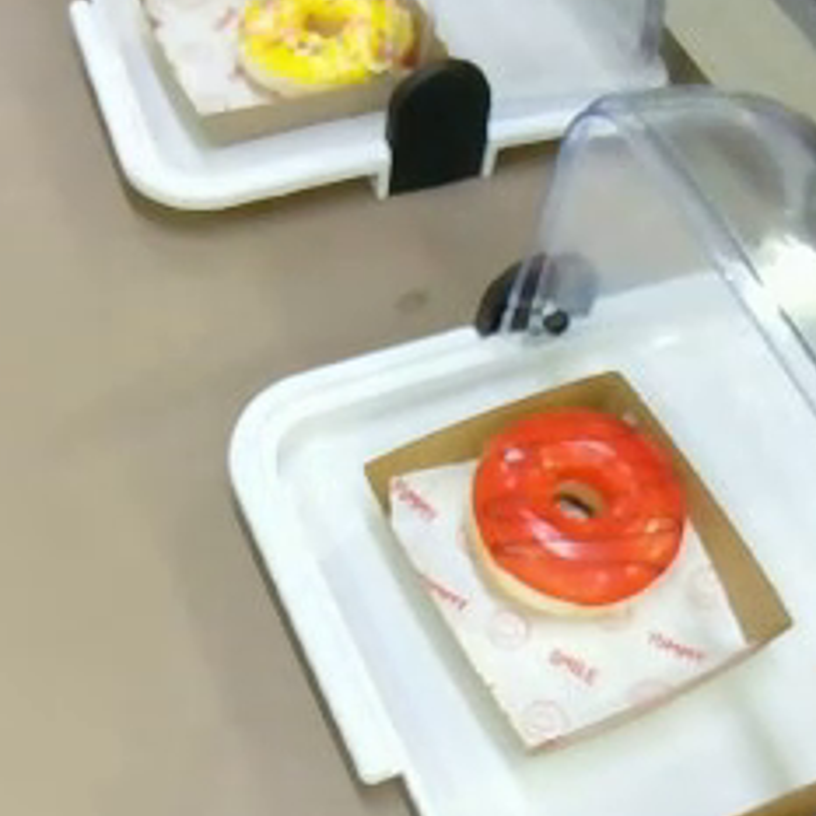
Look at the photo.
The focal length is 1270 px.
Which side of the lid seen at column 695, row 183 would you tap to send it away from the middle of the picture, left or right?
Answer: left
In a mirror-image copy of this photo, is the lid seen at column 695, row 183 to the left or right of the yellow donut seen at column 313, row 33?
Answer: left
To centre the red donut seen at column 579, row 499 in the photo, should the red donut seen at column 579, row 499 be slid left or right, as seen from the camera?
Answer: left
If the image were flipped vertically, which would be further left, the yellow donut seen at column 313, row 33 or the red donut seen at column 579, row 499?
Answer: the yellow donut
